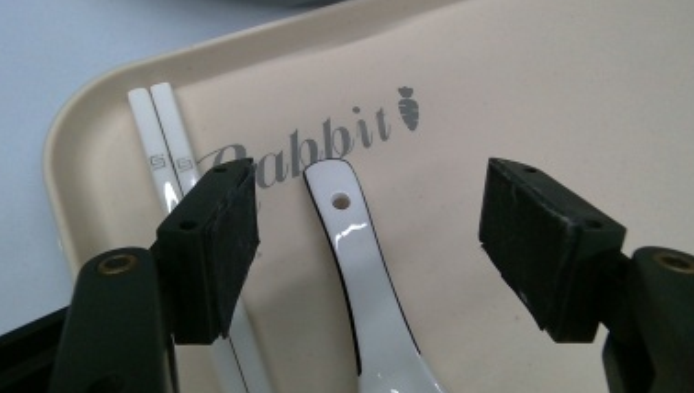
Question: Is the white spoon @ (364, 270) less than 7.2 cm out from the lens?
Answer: No.

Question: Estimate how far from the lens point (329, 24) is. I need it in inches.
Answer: 6.3 in.

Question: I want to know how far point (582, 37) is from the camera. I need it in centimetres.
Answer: 19.0 cm.

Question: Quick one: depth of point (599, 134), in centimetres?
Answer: 17.1 cm.

